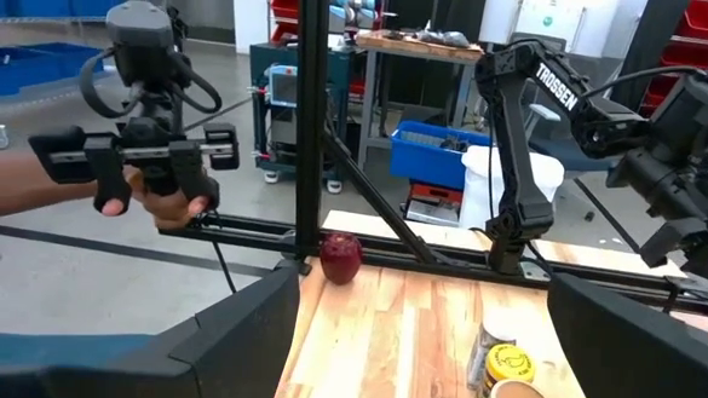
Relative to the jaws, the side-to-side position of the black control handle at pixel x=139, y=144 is 241 millimetres left.
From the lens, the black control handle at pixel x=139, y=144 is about 359 millimetres away.
